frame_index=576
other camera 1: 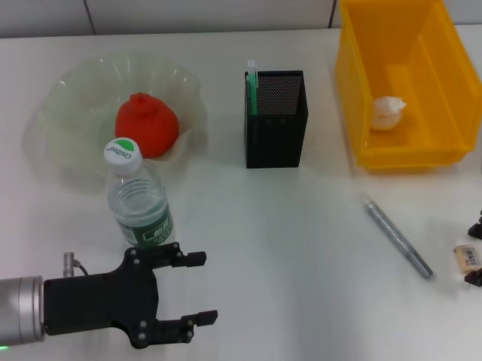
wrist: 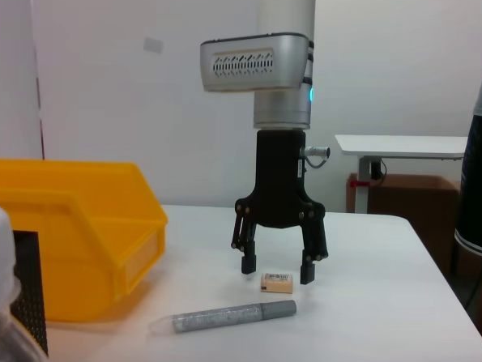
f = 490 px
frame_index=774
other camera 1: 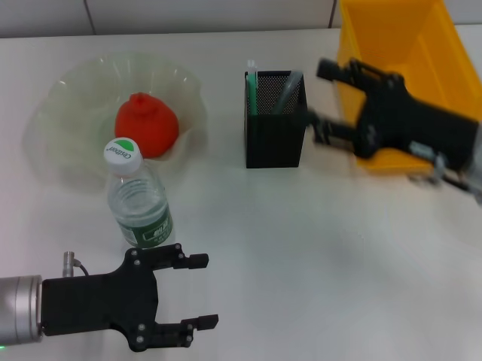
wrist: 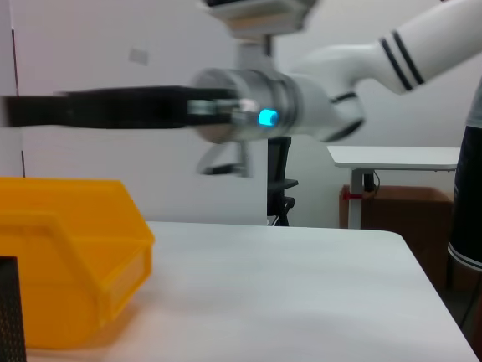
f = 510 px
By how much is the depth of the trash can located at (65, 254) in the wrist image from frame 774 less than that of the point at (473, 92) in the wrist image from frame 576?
222.6 cm
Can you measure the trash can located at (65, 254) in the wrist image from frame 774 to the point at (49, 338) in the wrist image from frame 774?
~7.9 cm
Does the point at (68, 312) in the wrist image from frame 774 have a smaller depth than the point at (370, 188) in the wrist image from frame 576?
yep
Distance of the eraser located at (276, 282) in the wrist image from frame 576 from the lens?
~48.5 cm
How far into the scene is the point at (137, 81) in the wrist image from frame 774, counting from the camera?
~80.7 cm
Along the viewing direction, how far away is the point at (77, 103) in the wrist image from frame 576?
~82.9 cm
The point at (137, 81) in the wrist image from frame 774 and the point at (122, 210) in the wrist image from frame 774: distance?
~35.1 cm
